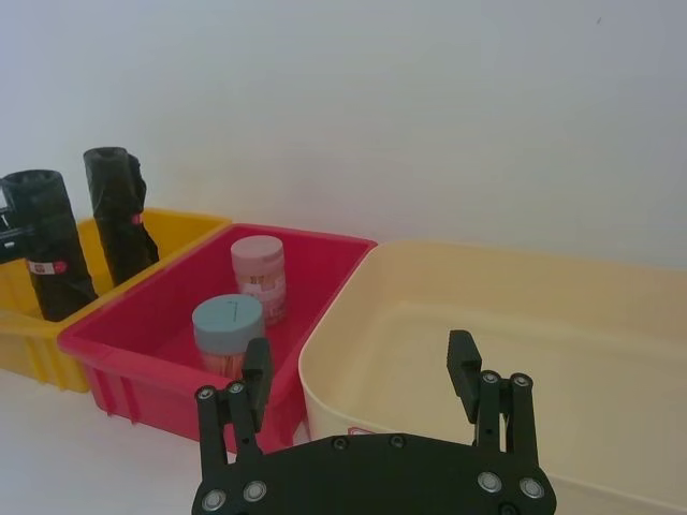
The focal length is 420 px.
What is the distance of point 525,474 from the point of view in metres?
0.102

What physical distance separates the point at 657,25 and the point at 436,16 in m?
0.182

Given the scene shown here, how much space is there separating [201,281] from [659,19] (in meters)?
0.470

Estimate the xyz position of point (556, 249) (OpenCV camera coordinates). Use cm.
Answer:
(22.9, -0.8, 45.5)

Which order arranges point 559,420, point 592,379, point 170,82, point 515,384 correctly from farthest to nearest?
1. point 170,82
2. point 592,379
3. point 559,420
4. point 515,384

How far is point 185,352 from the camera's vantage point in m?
0.388

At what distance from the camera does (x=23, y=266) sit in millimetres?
434

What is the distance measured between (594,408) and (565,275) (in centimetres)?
12.7

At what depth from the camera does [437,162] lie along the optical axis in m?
0.461

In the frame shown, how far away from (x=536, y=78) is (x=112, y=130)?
21.25 inches

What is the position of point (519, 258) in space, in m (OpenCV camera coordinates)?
(0.170, 0.001, 0.412)

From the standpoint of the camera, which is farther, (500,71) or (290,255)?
(290,255)

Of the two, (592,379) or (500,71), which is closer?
(592,379)

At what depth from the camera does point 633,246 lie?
42.6cm

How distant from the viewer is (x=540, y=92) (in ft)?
1.303

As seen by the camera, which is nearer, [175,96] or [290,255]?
[290,255]

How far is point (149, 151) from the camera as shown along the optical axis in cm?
58.0

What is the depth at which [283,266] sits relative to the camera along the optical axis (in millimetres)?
407

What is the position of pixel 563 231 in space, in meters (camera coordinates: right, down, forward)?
(0.231, -0.028, 0.445)

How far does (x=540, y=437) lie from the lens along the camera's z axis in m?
0.307

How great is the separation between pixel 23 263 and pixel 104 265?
0.300 feet

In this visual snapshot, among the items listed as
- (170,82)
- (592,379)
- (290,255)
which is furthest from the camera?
(170,82)

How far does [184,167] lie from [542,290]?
46.9 centimetres
